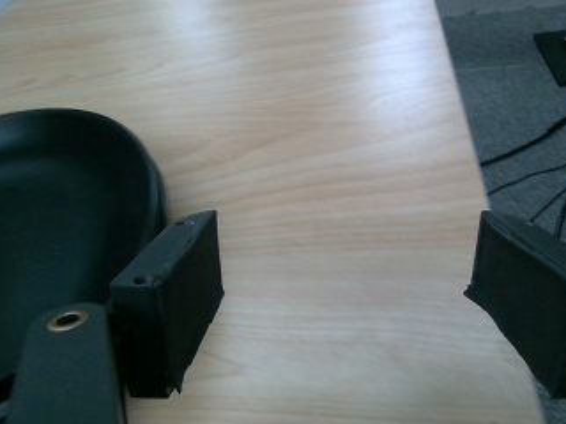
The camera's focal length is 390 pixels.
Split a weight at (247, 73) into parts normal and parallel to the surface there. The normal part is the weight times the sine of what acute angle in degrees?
90 deg
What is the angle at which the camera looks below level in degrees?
49 deg
